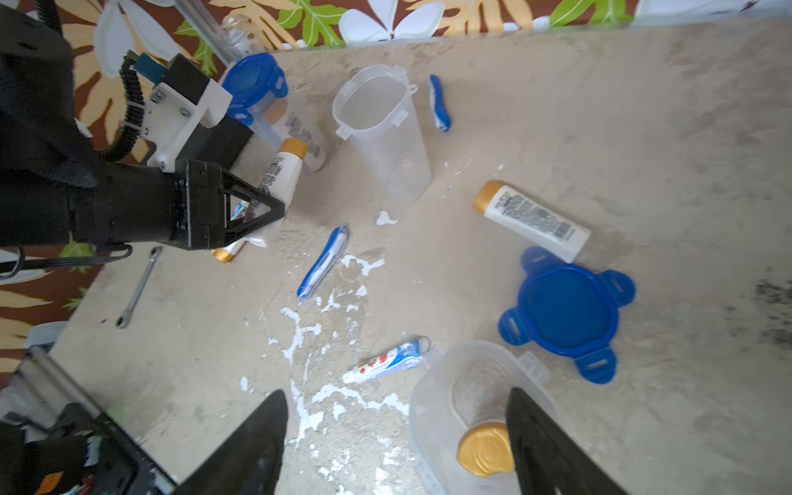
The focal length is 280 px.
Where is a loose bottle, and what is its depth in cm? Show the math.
Position in the image: (531, 223)
Edges: (522, 235), (540, 204)
Size in the image = sqrt((540 - 522)^2 + (235 - 204)^2) = 36 px
Real size: about 3.6 cm
Distance from the camera = focal length * real size / size in the image = 280 * 3.6 / 36 = 28.0 cm
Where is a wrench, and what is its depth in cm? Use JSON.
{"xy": [140, 287], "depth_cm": 49.2}
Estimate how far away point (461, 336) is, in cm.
30.1
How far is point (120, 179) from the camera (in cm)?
19.7
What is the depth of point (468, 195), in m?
0.359
